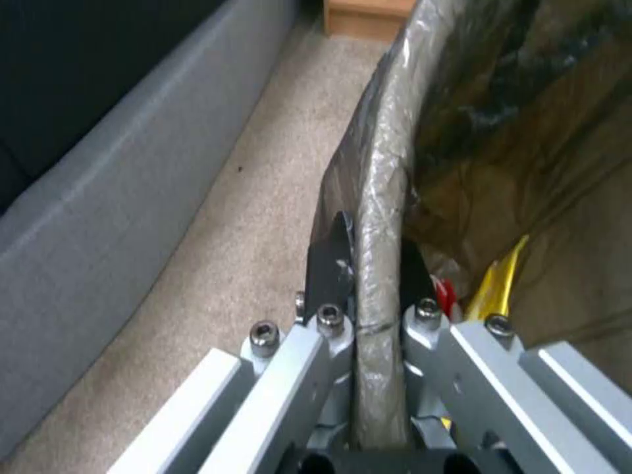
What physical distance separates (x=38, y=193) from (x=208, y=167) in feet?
0.867

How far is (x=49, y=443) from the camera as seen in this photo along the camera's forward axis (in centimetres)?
37.5

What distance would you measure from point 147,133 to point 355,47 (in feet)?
1.874

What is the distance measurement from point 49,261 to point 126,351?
138mm

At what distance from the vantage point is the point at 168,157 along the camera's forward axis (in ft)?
1.527

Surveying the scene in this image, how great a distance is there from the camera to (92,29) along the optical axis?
35.2cm

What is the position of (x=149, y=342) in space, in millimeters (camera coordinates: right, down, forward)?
(-228, 105, 434)

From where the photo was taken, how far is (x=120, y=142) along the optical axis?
1.263 feet

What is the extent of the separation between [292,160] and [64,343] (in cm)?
40.3

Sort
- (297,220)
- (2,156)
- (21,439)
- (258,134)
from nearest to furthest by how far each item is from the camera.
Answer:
(2,156) → (21,439) → (297,220) → (258,134)

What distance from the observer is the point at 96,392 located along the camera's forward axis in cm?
40.3

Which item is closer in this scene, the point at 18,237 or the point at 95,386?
the point at 18,237

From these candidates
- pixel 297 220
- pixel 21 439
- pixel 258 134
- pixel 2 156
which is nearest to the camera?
pixel 2 156

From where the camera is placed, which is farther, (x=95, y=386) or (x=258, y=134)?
(x=258, y=134)

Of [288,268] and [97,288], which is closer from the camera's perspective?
[97,288]

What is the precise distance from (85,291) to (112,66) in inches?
8.13

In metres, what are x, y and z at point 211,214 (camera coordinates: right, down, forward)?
(-0.182, -0.032, 0.557)

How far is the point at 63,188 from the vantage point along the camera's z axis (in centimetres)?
33.8

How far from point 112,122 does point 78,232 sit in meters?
0.108

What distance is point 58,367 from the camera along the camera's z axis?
0.378 metres

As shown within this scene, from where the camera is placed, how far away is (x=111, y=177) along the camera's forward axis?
381mm

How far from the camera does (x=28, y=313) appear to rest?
329 mm

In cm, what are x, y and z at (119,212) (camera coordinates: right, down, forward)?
(-24.8, -2.5, 40.0)
